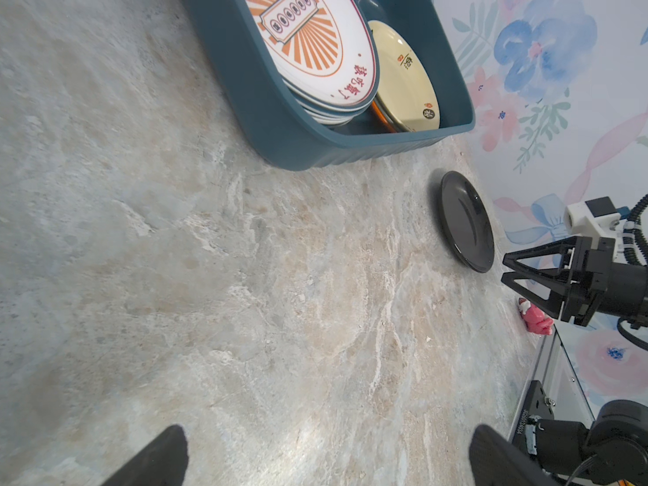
Compared with the fingertips, the pale yellow plate seen at <404, 94> sits off to the side by 4 in to the right.
With respect to the gripper tips, the lateral displacement of the black plate seen at <466, 224> is 8 in to the right.
In the pointing direction, the distance still to close between the jaws and the pale yellow plate seen at <404, 94> is 16 in.
Measured in the wrist cam image, the pale yellow plate seen at <404, 94>'s vertical distance from the end effector's aim line is 4 in up.
